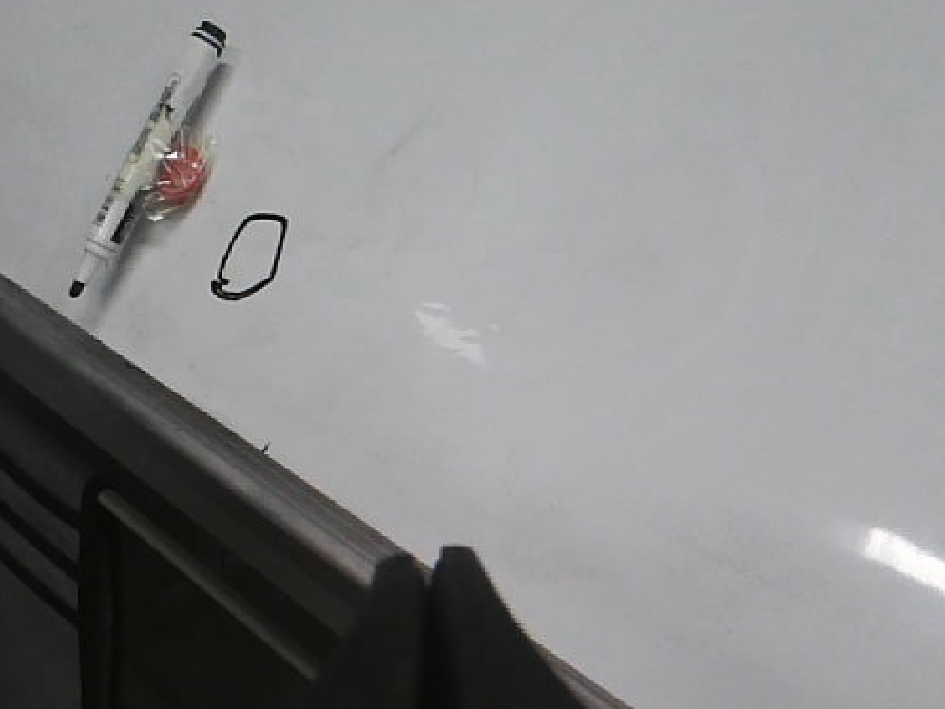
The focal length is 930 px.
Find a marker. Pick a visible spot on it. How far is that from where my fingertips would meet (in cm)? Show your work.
Where the fingertips would meet: at (436, 622), depth: about 11.7 cm
Marker: at (116, 217), depth: about 41.9 cm
Ahead = object depth - fingertip depth = 41.9 - 11.7 = 30.2 cm
Right of the fingertips: about -14.2 cm
Down from the fingertips: about -10.0 cm
Straight-line distance = sqrt(ahead^2 + right^2 + down^2) = sqrt(30.2^2 + (-14.2)^2 + (-10.0)^2) = 34.8 cm
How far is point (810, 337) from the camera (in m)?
0.286
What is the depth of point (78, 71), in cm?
49.2
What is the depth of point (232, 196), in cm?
41.7
